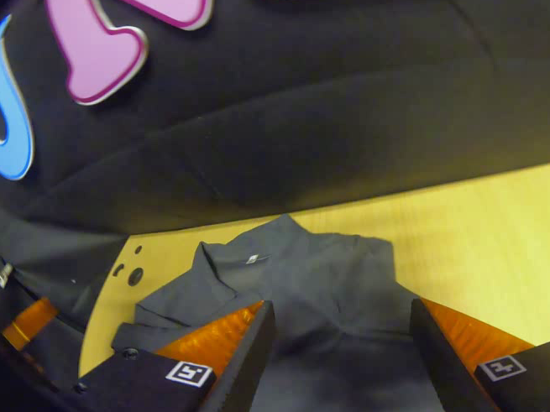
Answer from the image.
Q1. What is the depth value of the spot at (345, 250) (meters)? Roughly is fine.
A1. approximately 0.34 meters

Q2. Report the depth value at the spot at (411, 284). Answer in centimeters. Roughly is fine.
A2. approximately 28 centimeters

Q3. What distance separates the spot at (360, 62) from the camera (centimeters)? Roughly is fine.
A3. approximately 18 centimeters

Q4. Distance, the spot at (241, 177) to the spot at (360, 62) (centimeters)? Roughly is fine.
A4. approximately 22 centimeters

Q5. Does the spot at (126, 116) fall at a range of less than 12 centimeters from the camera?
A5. no

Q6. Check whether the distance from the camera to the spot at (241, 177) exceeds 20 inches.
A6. no

